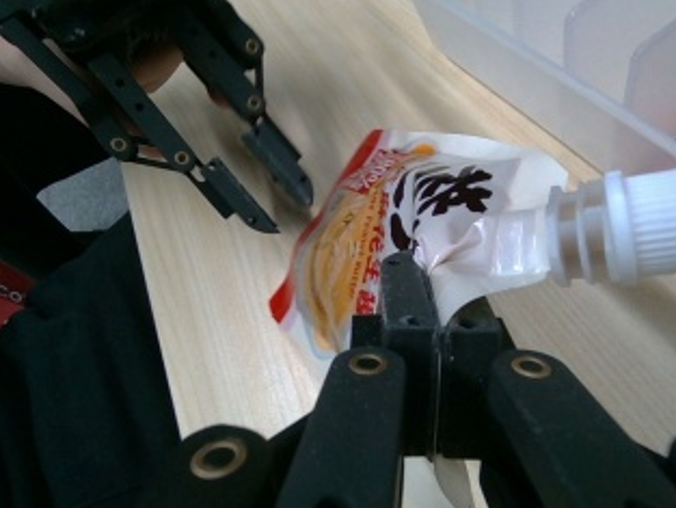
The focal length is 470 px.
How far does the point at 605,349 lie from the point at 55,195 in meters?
1.875

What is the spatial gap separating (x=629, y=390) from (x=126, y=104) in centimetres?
20.1

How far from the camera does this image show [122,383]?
0.955 feet

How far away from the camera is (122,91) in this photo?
18.1 cm

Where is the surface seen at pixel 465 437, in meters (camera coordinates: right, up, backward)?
(0.021, -0.030, -0.076)

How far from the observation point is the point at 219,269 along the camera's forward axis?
0.783 feet

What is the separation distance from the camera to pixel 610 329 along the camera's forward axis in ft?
0.485

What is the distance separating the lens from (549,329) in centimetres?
15.6

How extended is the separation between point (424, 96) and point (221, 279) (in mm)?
135

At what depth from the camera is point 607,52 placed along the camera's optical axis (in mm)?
151

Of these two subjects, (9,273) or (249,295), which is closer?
(249,295)

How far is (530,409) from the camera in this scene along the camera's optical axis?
2.29 inches

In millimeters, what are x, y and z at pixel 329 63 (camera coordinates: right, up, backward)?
(-5, 112, -276)

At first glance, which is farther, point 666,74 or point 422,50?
point 422,50

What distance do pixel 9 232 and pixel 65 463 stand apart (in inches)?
10.38

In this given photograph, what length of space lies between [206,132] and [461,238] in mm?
239

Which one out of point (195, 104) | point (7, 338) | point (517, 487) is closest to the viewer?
point (517, 487)

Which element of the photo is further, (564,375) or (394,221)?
(394,221)

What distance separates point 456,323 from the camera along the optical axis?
3.07 inches

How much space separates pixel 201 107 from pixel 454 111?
17.3 cm

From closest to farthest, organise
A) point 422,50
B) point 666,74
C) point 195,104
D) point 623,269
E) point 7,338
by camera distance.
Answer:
point 623,269 < point 666,74 < point 422,50 < point 195,104 < point 7,338

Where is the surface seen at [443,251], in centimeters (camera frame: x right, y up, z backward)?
(2.3, 0.0, -9.9)

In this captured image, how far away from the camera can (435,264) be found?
9.8cm
